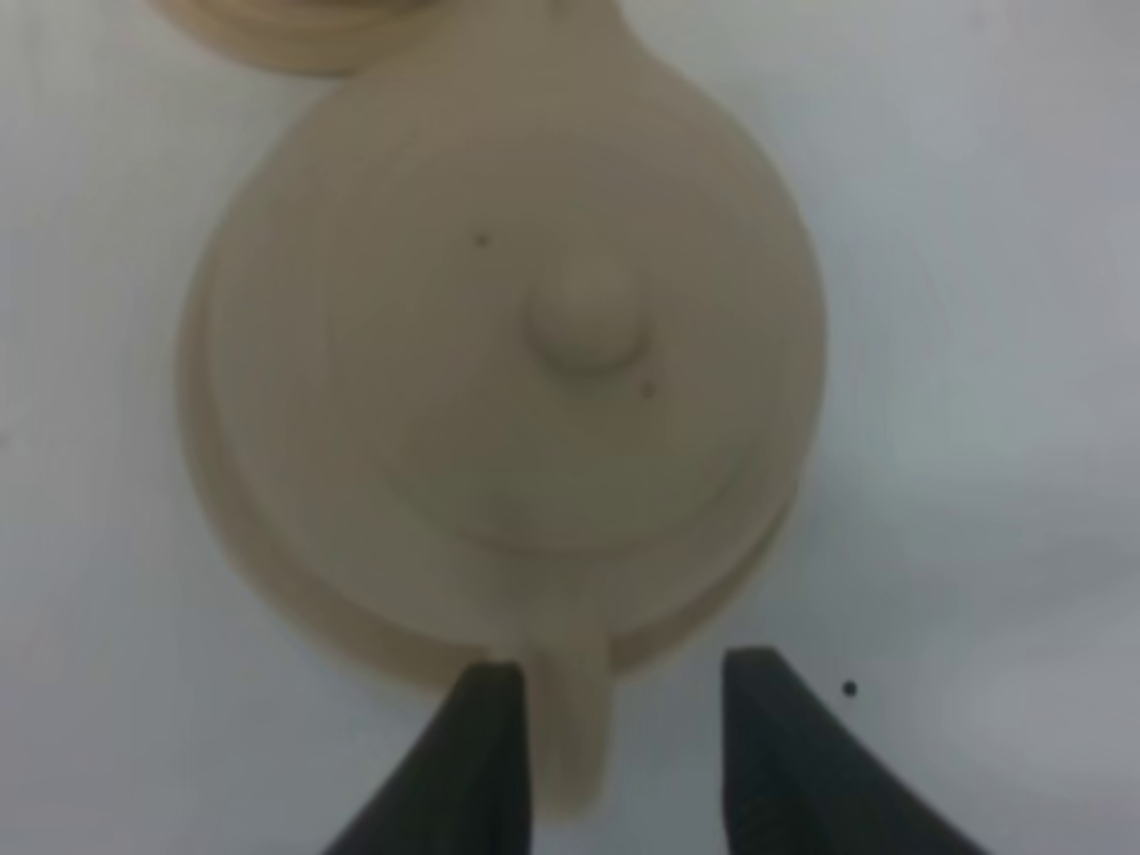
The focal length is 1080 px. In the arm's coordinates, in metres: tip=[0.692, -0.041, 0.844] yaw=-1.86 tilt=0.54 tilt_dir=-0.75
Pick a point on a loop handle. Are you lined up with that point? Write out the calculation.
Loop handle: at (570, 713)
Going straight down, the gripper lands at: (463, 631)
Offset right in the picture ≈ 0.020 m
Offset up in the picture ≈ -0.016 m
Picture right, in the arm's axes = (cos(yaw), sin(yaw)) = (cos(-1.86), sin(-1.86)) = (-0.285, -0.958)
Picture up, in the arm's axes = (-sin(yaw), cos(yaw)) = (0.958, -0.285)
Move = offset right · picture right + offset up · picture up = 0.020 · (-0.285, -0.958) + (-0.016) · (0.958, -0.285) = (-0.021, -0.015) m
New position = tip + move = (0.692, -0.041) + (-0.021, -0.015) = (0.671, -0.056) m
Distance to move = √((-0.021)² + (-0.015)²) = 0.026 m
Lined up (within 0.02 m)? 0.026 ≥ 0.02, so no
